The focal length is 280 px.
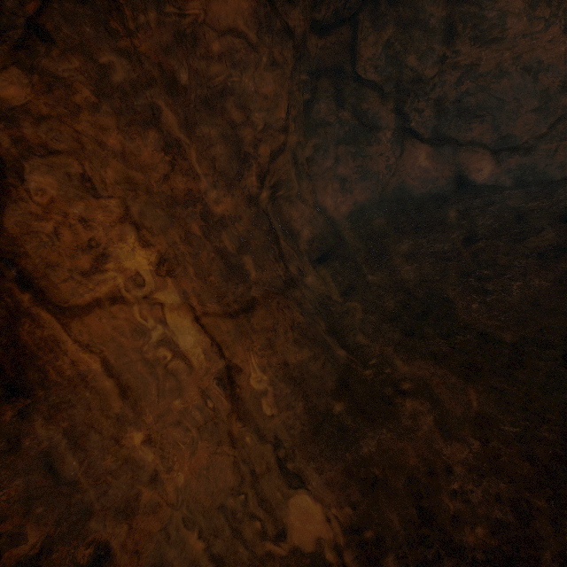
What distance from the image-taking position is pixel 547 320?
8.44ft

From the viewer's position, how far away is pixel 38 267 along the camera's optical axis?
1.84m

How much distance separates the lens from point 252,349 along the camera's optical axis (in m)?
2.55

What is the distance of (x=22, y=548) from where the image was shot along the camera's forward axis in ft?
5.33

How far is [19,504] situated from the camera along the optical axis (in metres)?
1.65

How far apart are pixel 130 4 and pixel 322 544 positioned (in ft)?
13.5

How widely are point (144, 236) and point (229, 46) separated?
8.48 feet

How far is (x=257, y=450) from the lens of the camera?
2.48 metres

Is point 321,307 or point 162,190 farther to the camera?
point 321,307

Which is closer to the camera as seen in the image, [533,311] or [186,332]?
[186,332]

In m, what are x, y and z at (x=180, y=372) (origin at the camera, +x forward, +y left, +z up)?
(2.40, 0.87, -0.75)

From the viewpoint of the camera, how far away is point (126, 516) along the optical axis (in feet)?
6.32

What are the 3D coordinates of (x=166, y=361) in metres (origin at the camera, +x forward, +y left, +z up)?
(2.37, 0.97, -0.66)

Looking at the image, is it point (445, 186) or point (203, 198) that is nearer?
point (203, 198)

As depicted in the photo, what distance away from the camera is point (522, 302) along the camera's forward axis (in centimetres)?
281

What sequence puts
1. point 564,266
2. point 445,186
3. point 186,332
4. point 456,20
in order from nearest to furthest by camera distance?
point 186,332 → point 564,266 → point 456,20 → point 445,186

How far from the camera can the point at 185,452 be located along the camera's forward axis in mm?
2301

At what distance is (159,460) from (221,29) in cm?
429

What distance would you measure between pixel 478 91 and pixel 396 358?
5.21 m

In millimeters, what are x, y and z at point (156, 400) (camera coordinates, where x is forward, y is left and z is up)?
(2334, 1047, -966)

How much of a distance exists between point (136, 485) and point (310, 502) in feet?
4.18

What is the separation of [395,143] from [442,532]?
6.15 meters

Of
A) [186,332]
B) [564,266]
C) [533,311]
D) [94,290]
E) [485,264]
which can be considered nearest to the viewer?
[94,290]
